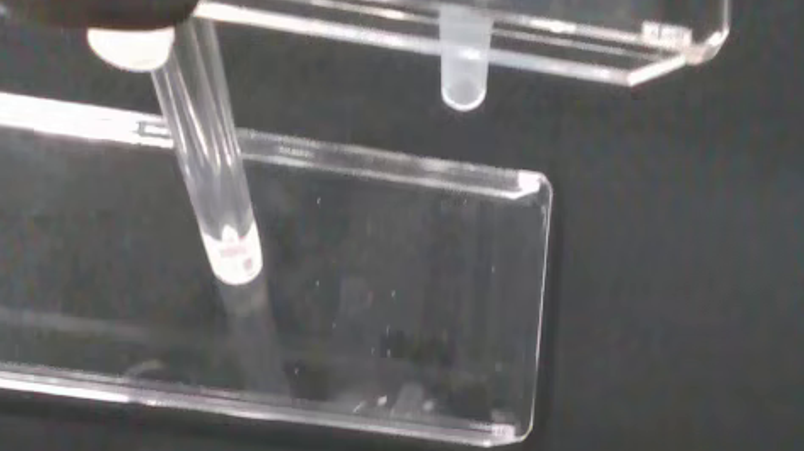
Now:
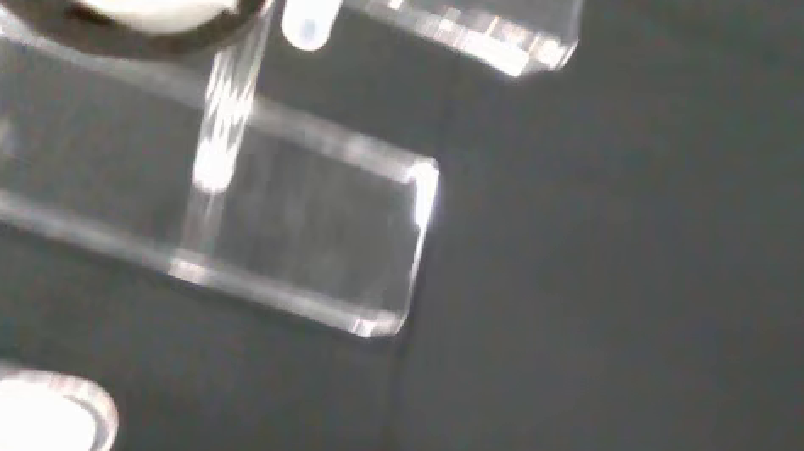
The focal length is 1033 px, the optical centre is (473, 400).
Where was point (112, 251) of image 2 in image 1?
[120, 399]
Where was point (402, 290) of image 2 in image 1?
[526, 367]
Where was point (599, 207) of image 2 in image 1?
out of view
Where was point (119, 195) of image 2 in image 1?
[120, 315]
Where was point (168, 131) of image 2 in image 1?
[175, 204]
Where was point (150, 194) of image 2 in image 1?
[160, 303]
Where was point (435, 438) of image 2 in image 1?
out of view
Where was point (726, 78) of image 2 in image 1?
out of view
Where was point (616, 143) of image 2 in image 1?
out of view
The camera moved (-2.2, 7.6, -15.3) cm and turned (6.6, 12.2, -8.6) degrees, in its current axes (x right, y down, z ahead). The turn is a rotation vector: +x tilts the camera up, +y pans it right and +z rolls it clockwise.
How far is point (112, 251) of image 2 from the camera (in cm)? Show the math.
Match in image 1: (120, 399)
Lens distortion: small
With the camera's turn undone = (120, 399) rotated by (-6.6, -12.2, 8.6) degrees = (-155, 448)
Disparity in x = -155 - 112 = -267 px
Pixels from centre = -155 - 473 = -628 px
Depth = (focal length * move right - pixels from centre * move ahead) / disparity = (1033 * (-2.2) - (-628) * (-15.3)) / (-267) = (-2272.6 - 9608.4) / (-267) = -11881 / (-267) = 44.5 cm
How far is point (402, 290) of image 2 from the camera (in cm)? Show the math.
Match in image 1: (526, 367)
Lens distortion: small
With the camera's turn undone = (526, 367) rotated by (-6.6, -12.2, 8.6) degrees = (300, 478)
Disparity in y = 478 - 290 = 188 px
Pixels from centre = 478 - 400 = 78 px
Depth = (focal length * move down - pixels from centre * move ahead) / disparity = (1033 * 7.6 - 78 * (-15.3)) / 188 = (7850.8 - (-1193.4)) / 188 = 9044.2 / 188 = 48.1 cm
